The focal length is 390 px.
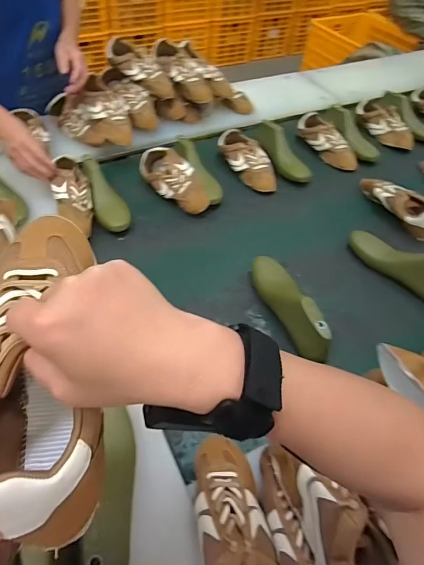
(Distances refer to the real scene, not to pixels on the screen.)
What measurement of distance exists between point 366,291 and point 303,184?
37.6cm

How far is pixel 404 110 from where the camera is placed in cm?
132.2

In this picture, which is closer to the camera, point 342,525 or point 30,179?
point 342,525

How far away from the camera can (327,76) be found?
148.4 centimetres

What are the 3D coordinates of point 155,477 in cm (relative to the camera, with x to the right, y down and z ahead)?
(-8.0, 27.1, 56.9)

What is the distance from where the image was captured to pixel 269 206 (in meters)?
1.035

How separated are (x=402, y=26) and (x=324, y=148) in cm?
140.7

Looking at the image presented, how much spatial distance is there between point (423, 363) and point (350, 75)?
135.5 centimetres

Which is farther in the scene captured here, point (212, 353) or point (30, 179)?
point (30, 179)

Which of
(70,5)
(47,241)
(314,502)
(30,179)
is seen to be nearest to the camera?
(47,241)

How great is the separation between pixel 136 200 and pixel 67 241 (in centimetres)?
71.6

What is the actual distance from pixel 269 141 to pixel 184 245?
43.6 cm

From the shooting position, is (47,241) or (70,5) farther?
(70,5)

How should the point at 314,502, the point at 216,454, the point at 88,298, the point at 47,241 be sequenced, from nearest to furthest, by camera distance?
the point at 88,298, the point at 47,241, the point at 314,502, the point at 216,454

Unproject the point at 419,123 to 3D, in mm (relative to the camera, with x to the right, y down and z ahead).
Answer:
(687, -533, 1317)

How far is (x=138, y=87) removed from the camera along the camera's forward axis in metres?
1.093

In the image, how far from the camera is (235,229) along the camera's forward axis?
0.966 meters

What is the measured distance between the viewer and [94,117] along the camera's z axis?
1019mm

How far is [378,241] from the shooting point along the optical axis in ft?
2.969

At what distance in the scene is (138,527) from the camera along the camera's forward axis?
1.770ft

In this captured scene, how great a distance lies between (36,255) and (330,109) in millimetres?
1220

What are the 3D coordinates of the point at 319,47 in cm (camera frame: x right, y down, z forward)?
(57.3, -126.7, 205.7)

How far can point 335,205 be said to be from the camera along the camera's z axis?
105.3 cm
